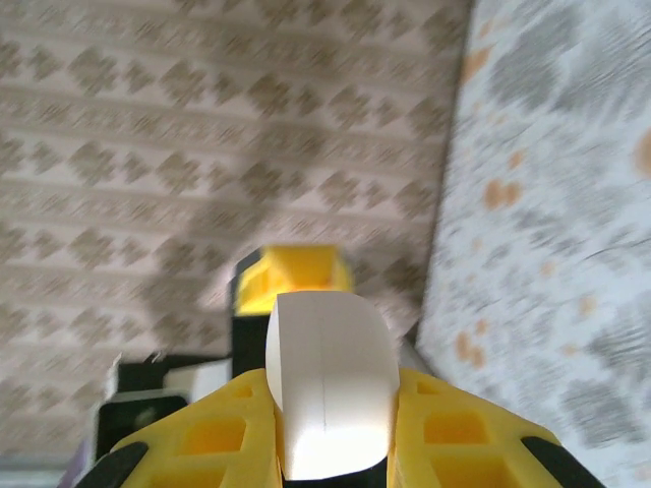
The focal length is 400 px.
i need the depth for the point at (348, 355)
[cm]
7.7 centimeters
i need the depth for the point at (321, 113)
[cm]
66.6 centimeters
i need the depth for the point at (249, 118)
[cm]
65.4 centimeters
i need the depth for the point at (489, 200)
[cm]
49.5 centimeters
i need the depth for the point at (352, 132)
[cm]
67.9 centimeters
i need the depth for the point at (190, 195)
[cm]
66.8 centimeters
